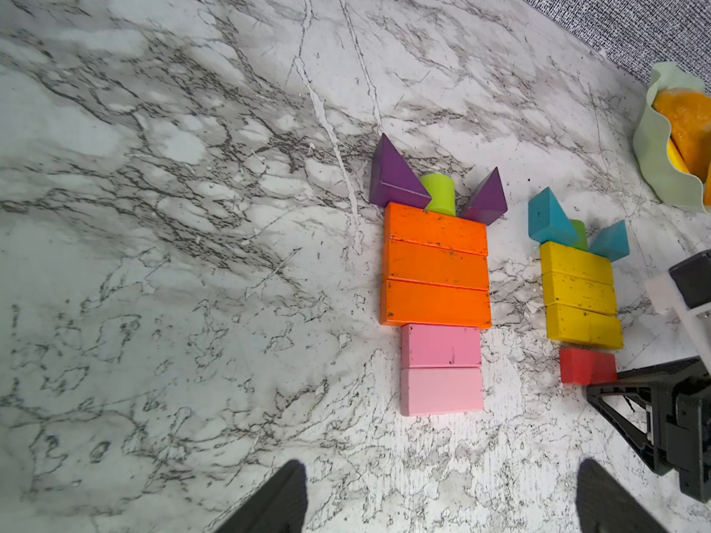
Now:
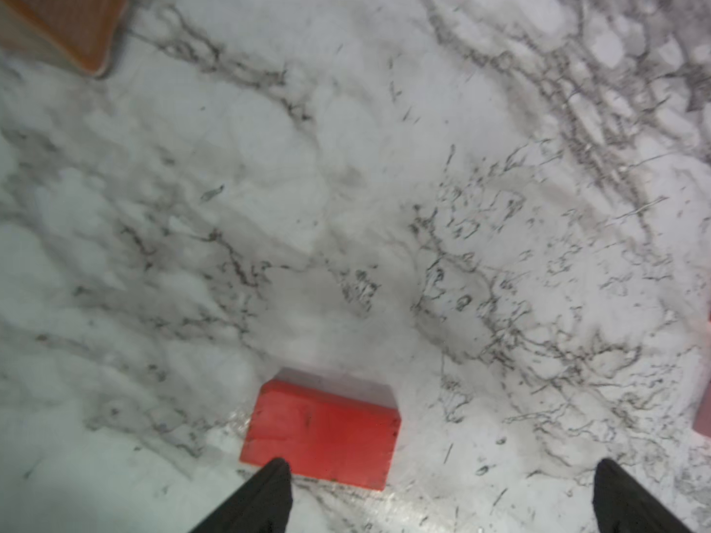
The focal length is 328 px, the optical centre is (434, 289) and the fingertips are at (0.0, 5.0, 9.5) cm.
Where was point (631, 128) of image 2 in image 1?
[239, 205]
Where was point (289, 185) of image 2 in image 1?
out of view
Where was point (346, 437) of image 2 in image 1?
out of view
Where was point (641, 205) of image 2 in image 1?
[278, 264]
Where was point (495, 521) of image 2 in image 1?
out of view
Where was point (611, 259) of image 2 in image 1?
[265, 322]
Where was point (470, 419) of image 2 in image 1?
out of view
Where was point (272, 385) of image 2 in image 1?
out of view
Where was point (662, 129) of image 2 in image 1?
[273, 195]
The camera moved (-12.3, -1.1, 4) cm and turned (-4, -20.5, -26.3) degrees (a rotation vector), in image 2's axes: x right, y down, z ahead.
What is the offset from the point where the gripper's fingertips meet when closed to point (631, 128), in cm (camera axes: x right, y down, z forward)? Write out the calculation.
In image 1: (239, 205)
Lens distortion: small
With the camera's turn undone = (239, 205) rotated by (4, 20.5, 26.3) degrees = (423, 144)
Shift in x = 423 - 631 = -208 px
Pixels from centre = 423 - 434 = -11 px
Depth = (focal length * move right - pixels from centre * move ahead) / shift = (328 * (-12.3) - (-11) * 4) / (-208) = (-4034.4 - (-44)) / (-208) = -3990.4 / (-208) = 19.2 cm
Right of the camera ~ 11.5 cm
Down from the camera ~ -8.9 cm
From the fingertips = (right, down, depth) - fingertips = (11.5, -8.9, 19.2) - (0.0, 5.0, 9.5) = (11.5, -13.9, 9.7) cm
If I closed now, would that point be between the fingertips? no
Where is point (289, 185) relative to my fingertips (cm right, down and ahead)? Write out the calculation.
In image 1: out of view, so can't triangulate
Estimated depth ~ 15.3 cm
Right of the camera ~ -6.8 cm
Down from the camera ~ -4.6 cm
From the fingertips = (right, down, depth) - fingertips = (-6.8, -4.6, 15.3) - (0.0, 5.0, 9.5) = (-6.8, -9.6, 5.8) cm
If I closed now, would that point be between the fingertips? no
